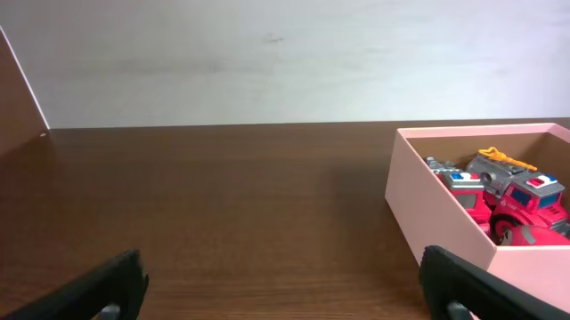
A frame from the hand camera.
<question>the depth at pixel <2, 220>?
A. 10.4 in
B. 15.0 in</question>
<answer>B</answer>
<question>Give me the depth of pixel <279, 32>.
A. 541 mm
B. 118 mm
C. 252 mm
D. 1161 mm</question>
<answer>A</answer>
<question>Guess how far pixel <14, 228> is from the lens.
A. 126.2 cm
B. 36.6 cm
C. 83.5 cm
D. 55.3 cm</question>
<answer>B</answer>
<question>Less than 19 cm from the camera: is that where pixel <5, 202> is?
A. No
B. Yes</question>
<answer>A</answer>
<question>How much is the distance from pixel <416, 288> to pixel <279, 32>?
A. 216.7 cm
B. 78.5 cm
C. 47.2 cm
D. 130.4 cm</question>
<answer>C</answer>
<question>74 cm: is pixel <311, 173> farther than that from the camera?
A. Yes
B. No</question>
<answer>B</answer>
